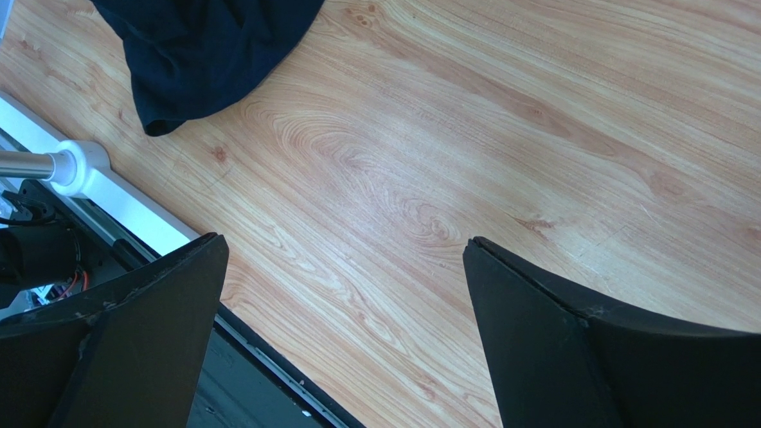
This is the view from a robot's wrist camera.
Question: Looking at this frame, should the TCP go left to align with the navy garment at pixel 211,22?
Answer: Yes.

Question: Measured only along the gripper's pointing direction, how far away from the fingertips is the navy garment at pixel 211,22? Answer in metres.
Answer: 0.253

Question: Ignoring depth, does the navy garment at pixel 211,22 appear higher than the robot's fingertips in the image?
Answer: Yes.

